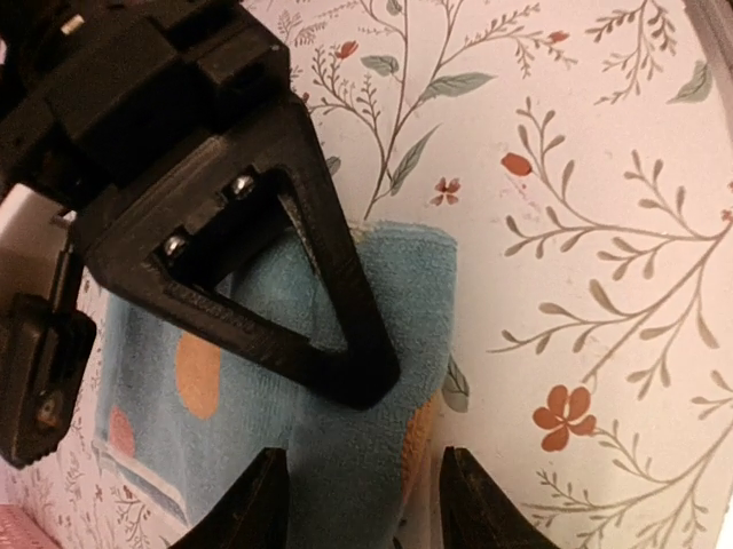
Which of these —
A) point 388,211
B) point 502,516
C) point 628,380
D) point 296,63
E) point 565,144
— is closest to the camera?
point 502,516

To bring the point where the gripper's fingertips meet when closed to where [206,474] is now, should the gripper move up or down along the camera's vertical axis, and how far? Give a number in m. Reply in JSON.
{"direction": "down", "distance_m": 0.027}

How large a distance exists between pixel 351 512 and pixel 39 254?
0.118 meters

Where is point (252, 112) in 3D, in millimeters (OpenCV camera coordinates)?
(-26, -37, 85)

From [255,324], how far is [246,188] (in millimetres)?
32

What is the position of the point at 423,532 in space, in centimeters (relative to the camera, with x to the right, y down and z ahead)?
(1.9, 8.3, 10.2)

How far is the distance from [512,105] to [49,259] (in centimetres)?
16.0

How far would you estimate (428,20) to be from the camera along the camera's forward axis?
0.152m

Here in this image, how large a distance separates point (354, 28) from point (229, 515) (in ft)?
0.674

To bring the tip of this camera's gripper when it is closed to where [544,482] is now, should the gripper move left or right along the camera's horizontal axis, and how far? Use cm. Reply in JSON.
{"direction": "right", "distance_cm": 5.1}

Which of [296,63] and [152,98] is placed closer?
[152,98]

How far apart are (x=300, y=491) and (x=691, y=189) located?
149mm

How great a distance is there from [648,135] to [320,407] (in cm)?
13.3

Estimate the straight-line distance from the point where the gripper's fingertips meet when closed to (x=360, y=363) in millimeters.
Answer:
28

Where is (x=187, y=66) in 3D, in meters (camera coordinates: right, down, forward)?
(-0.035, -0.040, 0.065)

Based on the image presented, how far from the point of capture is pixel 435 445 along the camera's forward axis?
109 mm

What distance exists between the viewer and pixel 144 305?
8.1 cm

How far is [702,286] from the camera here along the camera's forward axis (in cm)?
8.1

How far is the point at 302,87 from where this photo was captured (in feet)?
0.588

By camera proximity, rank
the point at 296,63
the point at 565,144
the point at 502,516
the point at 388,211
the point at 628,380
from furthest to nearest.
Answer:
the point at 296,63
the point at 388,211
the point at 565,144
the point at 628,380
the point at 502,516

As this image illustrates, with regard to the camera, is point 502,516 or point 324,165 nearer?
point 502,516

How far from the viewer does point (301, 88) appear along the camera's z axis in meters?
0.179

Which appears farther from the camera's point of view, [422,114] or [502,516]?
[422,114]

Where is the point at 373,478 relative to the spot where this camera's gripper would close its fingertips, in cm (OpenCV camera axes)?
(0.3, 0.6, 0.4)

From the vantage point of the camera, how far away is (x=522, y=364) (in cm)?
10.3

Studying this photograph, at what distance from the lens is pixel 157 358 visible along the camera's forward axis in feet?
0.515

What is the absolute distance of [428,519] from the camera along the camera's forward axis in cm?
10.3
